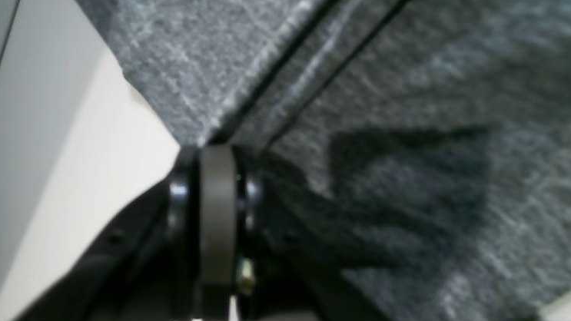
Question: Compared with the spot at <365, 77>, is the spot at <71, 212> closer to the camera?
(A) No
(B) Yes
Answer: (A)

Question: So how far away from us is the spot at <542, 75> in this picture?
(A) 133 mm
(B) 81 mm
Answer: (A)

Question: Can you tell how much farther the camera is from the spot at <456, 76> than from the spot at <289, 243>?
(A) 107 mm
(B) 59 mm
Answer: (B)

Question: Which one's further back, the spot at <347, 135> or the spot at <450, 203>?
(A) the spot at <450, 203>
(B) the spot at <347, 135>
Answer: (B)

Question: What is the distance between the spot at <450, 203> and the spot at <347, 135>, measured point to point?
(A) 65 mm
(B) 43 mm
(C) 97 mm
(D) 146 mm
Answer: (B)

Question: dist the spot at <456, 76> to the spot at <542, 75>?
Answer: 22 mm

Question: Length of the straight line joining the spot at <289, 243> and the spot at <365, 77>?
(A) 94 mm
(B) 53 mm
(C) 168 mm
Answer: (A)

